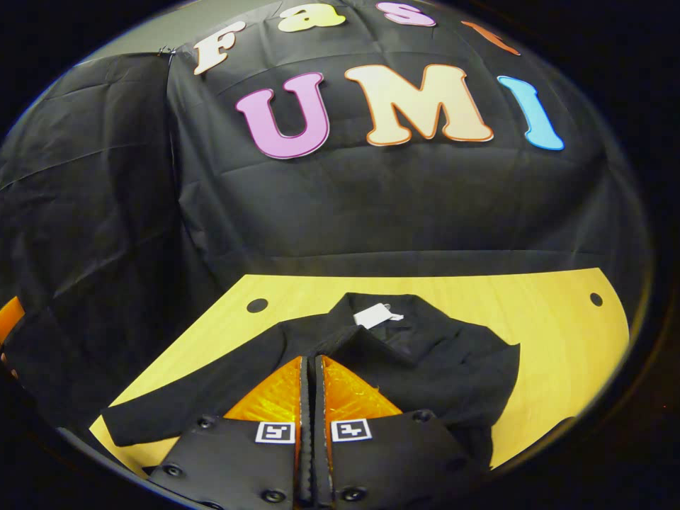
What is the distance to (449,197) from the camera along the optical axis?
0.597 metres

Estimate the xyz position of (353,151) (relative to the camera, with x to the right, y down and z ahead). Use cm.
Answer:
(4.7, -33.4, 60.6)

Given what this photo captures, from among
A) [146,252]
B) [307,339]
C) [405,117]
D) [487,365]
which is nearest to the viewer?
[487,365]

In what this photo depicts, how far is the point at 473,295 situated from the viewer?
17.02 inches

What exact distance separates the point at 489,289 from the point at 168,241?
39.68 inches

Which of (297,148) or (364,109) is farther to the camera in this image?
(297,148)

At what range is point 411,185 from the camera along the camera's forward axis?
61.2 cm

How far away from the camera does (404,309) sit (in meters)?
0.433

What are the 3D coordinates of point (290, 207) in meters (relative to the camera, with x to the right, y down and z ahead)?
(-0.154, -0.176, 0.731)

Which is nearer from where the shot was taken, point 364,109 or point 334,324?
point 334,324

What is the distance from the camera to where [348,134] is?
584mm

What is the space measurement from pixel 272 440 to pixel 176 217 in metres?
0.935

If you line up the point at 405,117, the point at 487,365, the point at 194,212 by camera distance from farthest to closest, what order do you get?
the point at 194,212, the point at 405,117, the point at 487,365

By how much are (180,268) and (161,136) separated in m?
0.623

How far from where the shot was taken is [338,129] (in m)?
0.582

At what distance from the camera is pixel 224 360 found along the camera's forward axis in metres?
0.332

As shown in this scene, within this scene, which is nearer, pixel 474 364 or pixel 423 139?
pixel 474 364

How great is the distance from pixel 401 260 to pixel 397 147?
1.260ft

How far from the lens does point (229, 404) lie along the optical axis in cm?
24.1

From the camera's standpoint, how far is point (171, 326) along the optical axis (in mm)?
681

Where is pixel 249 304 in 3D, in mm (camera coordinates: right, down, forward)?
(-217, 135, 525)

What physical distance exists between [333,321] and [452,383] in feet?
0.829

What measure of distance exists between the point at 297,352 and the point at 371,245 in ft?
1.520
